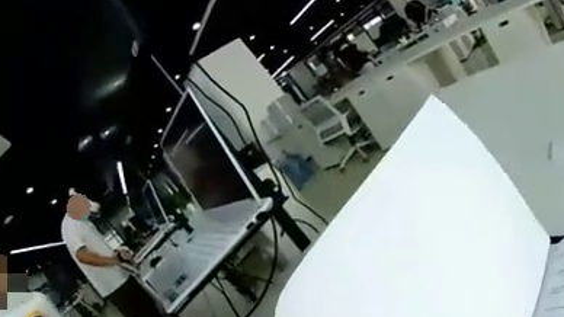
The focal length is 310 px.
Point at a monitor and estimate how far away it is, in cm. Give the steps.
Position in the image: (199, 156)
Edge pixels: (173, 117), (229, 204)
Span in the image = √((229 - 173)² + (204 - 117)²) = 103 px
True span ≈ 21.6 cm
Distance from the camera = focal length · true span / span in the image = 310 · 21.6 / 103 = 65.0 cm
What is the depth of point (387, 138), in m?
2.69
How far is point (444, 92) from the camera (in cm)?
83.4
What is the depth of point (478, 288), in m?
0.23
